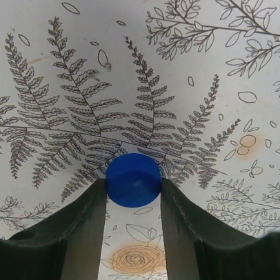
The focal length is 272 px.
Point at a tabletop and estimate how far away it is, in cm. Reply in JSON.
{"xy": [18, 64], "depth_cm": 11.3}
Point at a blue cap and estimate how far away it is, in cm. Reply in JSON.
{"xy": [133, 178], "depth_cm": 13.9}
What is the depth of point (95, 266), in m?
0.109
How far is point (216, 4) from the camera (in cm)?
10.4
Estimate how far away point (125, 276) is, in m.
0.222
